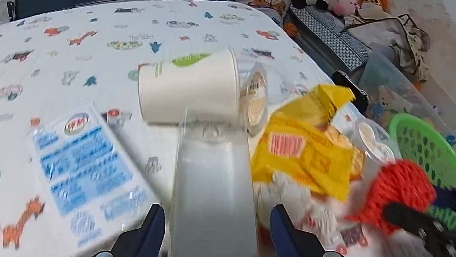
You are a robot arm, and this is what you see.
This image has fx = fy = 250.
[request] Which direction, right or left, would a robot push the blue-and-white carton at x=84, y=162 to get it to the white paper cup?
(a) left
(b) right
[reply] (b) right
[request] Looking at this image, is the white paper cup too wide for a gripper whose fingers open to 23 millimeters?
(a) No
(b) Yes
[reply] (b) Yes
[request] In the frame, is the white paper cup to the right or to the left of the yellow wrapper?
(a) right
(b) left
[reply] (b) left
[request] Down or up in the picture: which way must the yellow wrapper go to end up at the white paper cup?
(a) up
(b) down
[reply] (a) up
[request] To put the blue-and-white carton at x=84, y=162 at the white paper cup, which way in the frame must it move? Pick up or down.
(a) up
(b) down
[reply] (a) up
